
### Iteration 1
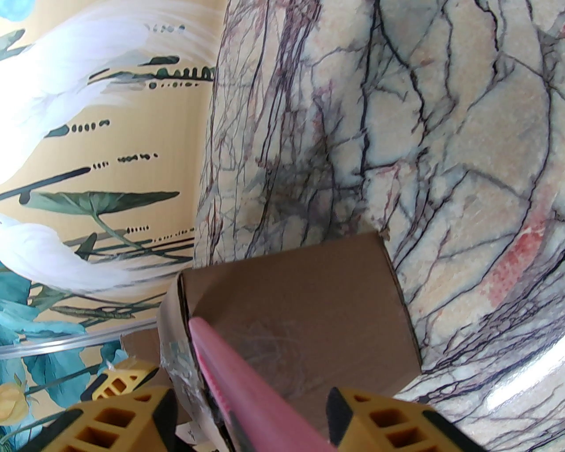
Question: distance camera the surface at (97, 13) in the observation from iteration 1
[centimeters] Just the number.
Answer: 31


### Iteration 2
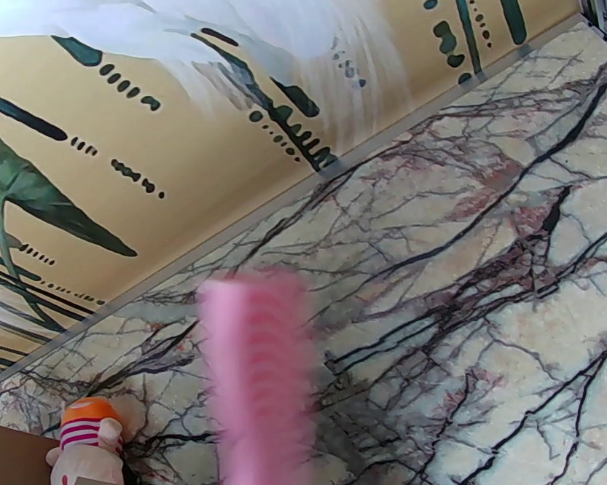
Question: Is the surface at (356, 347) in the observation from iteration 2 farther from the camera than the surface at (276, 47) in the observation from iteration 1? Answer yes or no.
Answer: Yes

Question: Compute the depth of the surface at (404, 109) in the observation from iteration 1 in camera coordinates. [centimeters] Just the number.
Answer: 18

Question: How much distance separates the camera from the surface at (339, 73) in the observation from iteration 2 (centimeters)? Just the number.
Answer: 47

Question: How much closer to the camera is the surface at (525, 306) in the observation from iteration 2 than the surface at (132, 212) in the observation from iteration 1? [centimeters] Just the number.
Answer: 25

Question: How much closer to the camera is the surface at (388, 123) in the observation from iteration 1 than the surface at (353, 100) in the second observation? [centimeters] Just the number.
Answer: 31

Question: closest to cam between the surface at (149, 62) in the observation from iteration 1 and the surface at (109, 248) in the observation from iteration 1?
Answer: surface at (149, 62) in the observation from iteration 1

